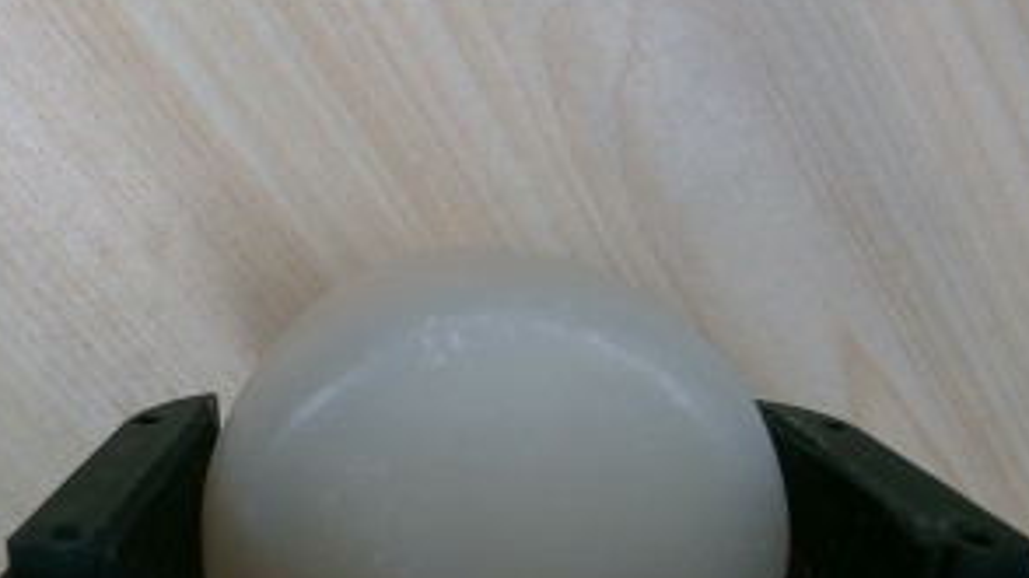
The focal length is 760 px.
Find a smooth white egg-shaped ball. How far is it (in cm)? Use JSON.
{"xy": [495, 506], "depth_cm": 7.6}
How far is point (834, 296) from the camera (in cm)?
13.8
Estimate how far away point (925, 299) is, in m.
0.139
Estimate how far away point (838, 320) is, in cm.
13.9
